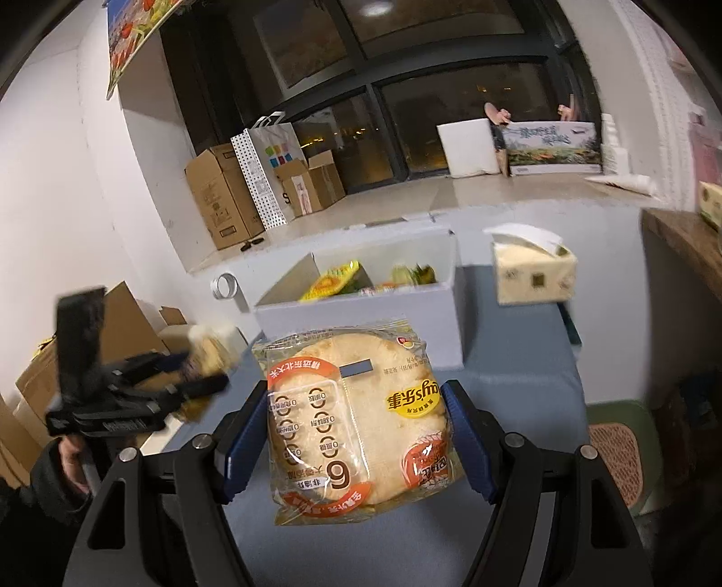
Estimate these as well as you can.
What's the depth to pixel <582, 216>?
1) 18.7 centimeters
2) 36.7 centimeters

2

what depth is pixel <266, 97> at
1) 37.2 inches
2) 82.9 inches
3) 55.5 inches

1

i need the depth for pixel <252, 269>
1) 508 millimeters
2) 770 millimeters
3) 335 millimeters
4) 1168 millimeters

2

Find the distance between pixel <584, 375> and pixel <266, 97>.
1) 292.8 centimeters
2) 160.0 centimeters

2

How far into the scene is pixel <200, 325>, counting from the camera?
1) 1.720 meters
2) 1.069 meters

2

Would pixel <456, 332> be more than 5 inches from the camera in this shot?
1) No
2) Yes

2

